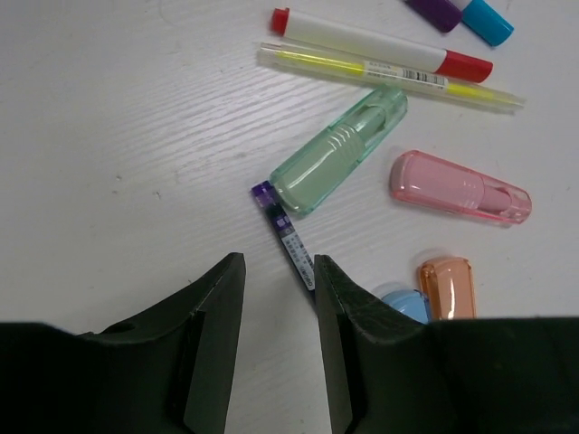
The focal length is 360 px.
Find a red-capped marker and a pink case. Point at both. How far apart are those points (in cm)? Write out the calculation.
Red-capped marker: pixel (380, 41), depth ≈ 18.3 cm
Pink case: pixel (460, 187), depth ≈ 18.8 cm
Gap in the image plane ≈ 8.7 cm
Depth gap = 18.8 - 18.3 = 0.5 cm
Straight-line distance = √(gap in the image plane² + depth gap²) = √(8.7² + 0.5²) = 8.7 cm
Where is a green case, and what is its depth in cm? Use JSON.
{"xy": [339, 149], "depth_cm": 17.4}
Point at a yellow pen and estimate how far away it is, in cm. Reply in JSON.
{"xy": [389, 74], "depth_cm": 18.3}
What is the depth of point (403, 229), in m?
0.195
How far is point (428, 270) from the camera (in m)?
0.189
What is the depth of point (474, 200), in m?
0.190
